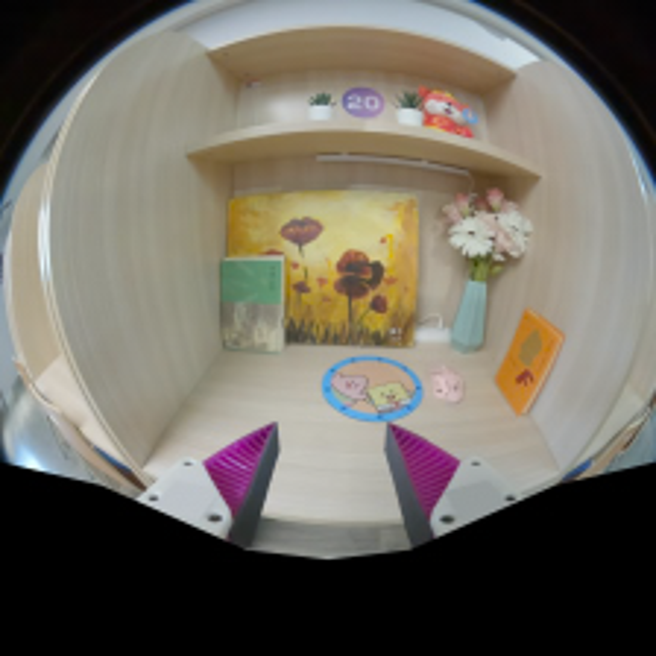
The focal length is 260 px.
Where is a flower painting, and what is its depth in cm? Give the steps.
Position in the image: (323, 265)
Endpoints: (322, 191), (322, 341)
Size in the image = 341 - 191 = 150 px
Real size: about 38.6 cm
Depth = focal length * real size / size in the image = 260 * 38.6 / 150 = 66.9 cm
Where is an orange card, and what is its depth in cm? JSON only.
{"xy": [528, 358], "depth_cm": 39.6}
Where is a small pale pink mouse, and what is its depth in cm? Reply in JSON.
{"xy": [446, 385], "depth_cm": 47.5}
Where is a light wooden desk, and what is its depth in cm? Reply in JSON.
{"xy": [308, 420], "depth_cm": 44.3}
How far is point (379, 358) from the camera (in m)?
0.621
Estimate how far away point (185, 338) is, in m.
0.485
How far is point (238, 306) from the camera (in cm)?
62.9
